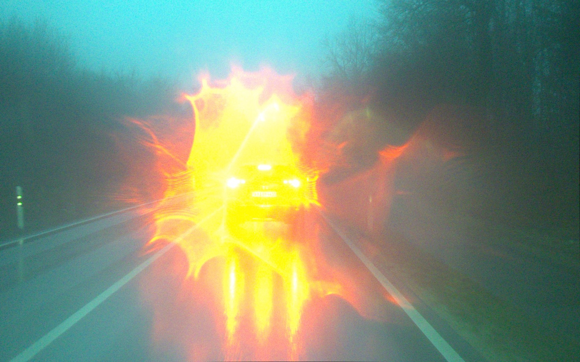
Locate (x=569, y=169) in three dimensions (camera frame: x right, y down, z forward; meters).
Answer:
(8.82, -0.23, 32.39)

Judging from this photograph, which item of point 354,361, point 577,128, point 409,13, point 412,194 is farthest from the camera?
point 409,13

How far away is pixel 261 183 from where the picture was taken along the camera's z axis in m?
21.2

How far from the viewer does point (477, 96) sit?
43790 mm

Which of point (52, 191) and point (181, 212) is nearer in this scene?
point (181, 212)

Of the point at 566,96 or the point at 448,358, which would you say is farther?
the point at 566,96

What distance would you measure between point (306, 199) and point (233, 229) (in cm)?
162

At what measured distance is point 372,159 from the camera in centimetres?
2418

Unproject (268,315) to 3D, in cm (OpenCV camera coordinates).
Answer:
(-39, 280, 2113)

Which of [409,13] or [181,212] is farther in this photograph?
[409,13]

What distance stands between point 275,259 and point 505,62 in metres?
25.1

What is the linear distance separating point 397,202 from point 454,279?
9.62 metres

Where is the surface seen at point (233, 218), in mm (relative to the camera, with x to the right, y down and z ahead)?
(-1119, 835, 21249)

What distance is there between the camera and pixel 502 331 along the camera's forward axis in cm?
978

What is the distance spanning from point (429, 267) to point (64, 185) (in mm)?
11870

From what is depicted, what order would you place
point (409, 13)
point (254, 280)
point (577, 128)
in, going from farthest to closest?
point (409, 13) → point (577, 128) → point (254, 280)

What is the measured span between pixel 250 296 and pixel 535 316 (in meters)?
11.2

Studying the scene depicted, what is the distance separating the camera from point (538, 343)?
29.2ft

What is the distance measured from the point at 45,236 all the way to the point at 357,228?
24.1 ft

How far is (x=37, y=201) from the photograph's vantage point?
24.5 meters

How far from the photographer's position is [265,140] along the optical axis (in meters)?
21.3

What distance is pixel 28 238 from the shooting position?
80.1 ft

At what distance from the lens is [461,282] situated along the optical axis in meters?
14.1
